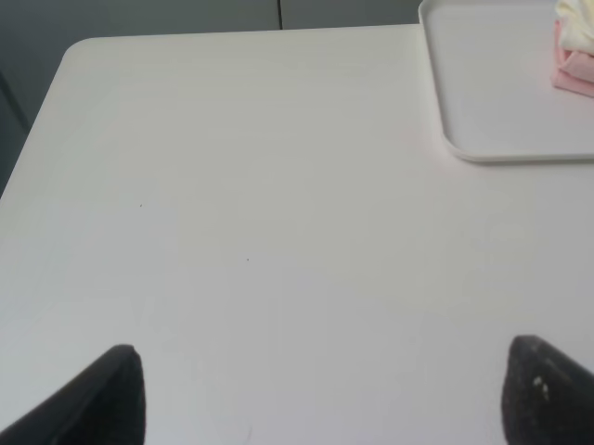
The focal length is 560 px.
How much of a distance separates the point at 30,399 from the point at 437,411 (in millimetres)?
259

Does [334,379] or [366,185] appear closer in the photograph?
[334,379]

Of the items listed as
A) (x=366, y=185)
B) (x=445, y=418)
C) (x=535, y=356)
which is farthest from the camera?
(x=366, y=185)

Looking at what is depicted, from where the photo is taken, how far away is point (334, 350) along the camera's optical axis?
381 millimetres

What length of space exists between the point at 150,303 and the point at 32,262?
0.104m

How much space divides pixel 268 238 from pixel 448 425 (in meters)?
0.187

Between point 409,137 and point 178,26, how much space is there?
349mm

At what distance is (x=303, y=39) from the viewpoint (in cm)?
61.8

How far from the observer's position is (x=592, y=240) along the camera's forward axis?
1.423 feet

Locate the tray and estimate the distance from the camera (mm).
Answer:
[491, 102], 542 mm

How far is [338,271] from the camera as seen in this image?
0.423 metres

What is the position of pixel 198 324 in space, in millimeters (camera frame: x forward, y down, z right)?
(397, 74, -69)

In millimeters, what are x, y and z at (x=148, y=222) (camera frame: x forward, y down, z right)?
(459, 2, -120)

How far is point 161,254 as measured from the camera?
438 mm

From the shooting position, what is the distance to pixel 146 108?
55.2 cm

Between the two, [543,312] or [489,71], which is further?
[489,71]

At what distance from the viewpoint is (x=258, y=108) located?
54.7 centimetres

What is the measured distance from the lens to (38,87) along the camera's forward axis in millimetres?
762
